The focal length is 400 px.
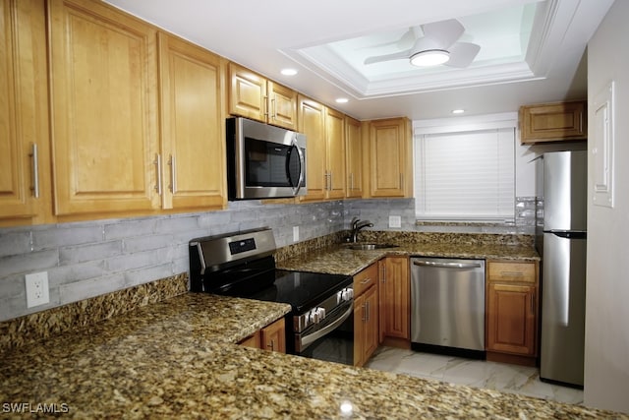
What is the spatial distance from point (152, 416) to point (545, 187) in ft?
9.69

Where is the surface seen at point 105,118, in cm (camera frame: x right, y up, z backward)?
(-76, 33, -144)

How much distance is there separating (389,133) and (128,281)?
9.27 ft

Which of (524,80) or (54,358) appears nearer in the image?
(54,358)

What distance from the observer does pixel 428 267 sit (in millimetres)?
3508

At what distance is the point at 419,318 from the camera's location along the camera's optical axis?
3.58 m

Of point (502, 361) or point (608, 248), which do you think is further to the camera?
point (502, 361)

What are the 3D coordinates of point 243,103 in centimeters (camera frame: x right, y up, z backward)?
(-39, 59, -221)

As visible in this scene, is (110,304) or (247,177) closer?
(110,304)

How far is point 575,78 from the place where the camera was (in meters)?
2.56

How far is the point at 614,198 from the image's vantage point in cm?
154

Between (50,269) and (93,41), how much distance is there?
0.88m

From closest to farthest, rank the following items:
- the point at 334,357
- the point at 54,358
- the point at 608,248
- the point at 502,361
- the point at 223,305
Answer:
1. the point at 54,358
2. the point at 608,248
3. the point at 223,305
4. the point at 334,357
5. the point at 502,361

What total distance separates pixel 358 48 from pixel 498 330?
2519mm

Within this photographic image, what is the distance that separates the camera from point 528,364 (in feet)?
10.9

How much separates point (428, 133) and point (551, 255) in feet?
5.49

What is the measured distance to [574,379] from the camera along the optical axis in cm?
293

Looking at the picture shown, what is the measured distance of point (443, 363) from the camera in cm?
337

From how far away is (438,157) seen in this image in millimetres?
4062

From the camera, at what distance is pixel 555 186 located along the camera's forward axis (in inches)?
114

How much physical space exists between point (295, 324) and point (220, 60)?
1393 millimetres

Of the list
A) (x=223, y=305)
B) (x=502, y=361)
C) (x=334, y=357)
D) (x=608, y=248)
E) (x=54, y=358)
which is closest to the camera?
(x=54, y=358)

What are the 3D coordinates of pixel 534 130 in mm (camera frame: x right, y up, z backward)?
(1868, 677, -3393)
